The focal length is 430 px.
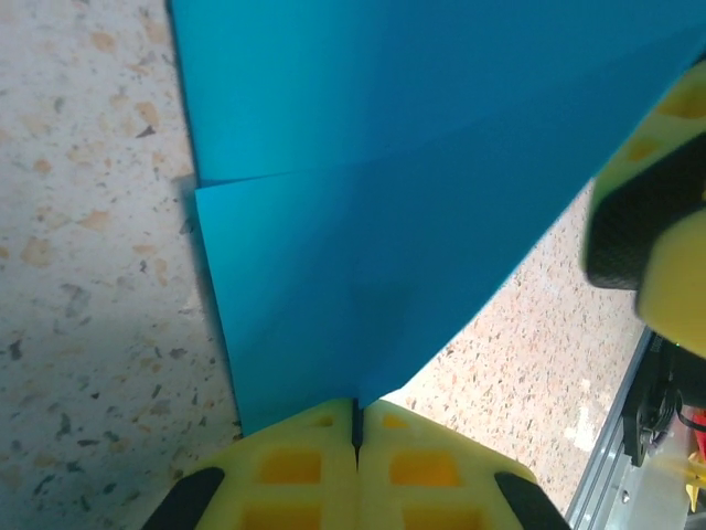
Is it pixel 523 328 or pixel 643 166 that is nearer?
pixel 643 166

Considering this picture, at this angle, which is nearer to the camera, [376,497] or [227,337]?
[376,497]

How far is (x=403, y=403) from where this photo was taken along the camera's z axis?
12.9cm

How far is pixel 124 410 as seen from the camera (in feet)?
0.238

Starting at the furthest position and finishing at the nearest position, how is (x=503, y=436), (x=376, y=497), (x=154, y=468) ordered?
(x=503, y=436)
(x=154, y=468)
(x=376, y=497)

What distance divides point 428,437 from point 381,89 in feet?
0.222

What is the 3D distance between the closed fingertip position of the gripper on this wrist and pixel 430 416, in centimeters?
5.6

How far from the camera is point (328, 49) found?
8.5 cm

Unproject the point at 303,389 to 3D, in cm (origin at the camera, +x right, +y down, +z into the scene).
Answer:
(-1.1, 2.7, 9.4)

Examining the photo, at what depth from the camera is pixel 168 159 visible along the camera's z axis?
0.074 m

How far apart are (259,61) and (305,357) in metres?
0.060

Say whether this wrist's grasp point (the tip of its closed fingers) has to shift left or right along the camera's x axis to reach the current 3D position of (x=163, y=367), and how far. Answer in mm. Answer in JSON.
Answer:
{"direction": "left", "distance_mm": 35}

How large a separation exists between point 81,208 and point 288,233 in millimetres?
37

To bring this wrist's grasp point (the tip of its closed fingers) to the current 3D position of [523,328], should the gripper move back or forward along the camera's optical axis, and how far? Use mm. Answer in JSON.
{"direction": "forward", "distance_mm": 93}

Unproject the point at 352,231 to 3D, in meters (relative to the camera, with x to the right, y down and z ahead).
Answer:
(0.000, -0.007, 0.095)

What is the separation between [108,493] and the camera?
72mm

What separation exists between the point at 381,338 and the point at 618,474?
0.354 m

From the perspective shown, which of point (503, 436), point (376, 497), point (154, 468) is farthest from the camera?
point (503, 436)

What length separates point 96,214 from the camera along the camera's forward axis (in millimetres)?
67

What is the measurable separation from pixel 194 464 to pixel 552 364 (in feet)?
0.613

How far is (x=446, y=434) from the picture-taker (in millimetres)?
74

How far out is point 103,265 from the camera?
6.8cm

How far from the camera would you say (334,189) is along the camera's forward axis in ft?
0.303

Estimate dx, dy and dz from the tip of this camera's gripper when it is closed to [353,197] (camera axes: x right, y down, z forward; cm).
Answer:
(-0.1, -4.9, 0.1)

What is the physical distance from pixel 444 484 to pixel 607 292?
25.5 cm

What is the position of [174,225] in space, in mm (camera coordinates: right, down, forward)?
(-32, -7, 76)
